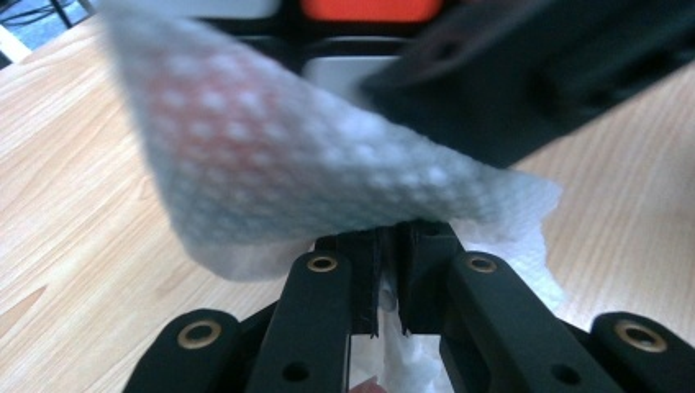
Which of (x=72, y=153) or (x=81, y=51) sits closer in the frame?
(x=72, y=153)

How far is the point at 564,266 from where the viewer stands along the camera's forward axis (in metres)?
0.173

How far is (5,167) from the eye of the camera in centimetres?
22.8

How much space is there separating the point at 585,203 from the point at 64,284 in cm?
27.9

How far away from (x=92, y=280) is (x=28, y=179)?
94mm

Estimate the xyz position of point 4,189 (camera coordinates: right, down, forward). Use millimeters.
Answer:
(-213, -5, 219)

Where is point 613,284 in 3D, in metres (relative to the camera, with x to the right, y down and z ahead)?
(0.126, 0.041, 0.167)

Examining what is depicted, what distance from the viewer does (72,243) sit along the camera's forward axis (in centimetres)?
19.7

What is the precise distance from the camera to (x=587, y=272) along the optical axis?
0.559 feet

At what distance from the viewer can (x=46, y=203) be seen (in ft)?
0.694

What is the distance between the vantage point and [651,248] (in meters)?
0.174

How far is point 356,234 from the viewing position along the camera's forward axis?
83mm

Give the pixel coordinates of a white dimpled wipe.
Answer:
(328,172)

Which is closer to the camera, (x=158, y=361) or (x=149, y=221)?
(x=158, y=361)

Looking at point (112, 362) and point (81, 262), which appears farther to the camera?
point (81, 262)

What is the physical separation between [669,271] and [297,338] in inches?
7.81

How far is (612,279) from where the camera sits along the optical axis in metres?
0.168

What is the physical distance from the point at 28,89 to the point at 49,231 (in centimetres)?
13.7
